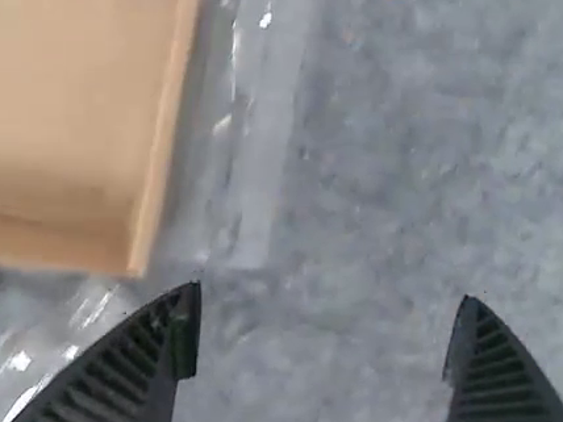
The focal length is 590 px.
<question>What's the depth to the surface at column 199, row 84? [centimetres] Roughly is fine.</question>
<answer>~22 cm</answer>
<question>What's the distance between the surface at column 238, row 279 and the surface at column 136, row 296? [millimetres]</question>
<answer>~39 mm</answer>
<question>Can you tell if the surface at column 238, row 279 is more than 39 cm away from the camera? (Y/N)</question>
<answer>N</answer>
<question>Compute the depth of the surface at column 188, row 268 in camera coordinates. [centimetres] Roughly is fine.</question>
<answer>~22 cm</answer>
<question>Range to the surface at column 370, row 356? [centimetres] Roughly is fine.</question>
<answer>~24 cm</answer>
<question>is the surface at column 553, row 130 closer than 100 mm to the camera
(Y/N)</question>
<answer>N</answer>
